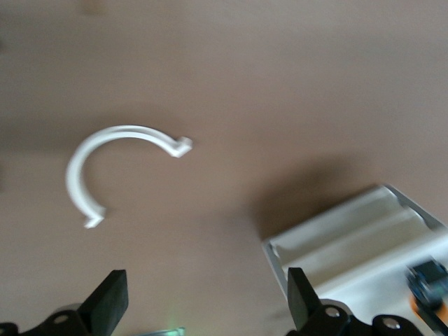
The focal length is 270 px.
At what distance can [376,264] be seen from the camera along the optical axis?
0.432 metres

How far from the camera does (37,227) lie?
1.342 ft

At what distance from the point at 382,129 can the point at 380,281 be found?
0.252 metres

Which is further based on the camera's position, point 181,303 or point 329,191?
point 181,303

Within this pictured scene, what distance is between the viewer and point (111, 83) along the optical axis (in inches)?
13.02

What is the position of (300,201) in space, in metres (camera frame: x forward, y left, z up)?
(0.510, -0.139, -0.058)

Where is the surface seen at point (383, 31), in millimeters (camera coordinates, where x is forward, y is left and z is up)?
(378, -221, 197)

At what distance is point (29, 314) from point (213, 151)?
45.9 centimetres

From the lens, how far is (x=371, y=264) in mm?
445

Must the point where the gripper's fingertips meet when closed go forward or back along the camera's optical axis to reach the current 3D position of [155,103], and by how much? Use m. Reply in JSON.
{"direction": "forward", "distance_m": 0.192}

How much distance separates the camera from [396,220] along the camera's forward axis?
1.520ft

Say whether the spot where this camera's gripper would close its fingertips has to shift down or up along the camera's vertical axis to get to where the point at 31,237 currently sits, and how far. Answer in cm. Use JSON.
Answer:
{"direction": "down", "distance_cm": 3.9}

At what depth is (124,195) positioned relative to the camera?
0.415 meters

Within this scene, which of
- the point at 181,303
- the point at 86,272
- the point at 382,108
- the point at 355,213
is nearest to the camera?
the point at 382,108

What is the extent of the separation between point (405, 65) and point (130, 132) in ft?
1.383

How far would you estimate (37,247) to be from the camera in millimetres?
426

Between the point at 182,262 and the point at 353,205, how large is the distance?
34.8 cm

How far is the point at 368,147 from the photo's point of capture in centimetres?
48.2

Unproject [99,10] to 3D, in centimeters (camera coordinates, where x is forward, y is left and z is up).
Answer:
(29.1, 13.7, 17.4)

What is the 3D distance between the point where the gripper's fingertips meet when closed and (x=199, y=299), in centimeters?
48.3

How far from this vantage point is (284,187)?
0.483 meters

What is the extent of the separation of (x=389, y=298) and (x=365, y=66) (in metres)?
0.385

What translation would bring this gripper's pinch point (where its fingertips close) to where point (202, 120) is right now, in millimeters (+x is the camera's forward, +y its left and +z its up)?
(220, 23, 133)

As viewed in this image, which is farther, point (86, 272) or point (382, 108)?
point (86, 272)

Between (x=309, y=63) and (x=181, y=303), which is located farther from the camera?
(x=181, y=303)

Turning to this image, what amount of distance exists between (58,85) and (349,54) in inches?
15.22

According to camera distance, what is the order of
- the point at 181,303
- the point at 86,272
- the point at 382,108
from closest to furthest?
the point at 382,108
the point at 86,272
the point at 181,303
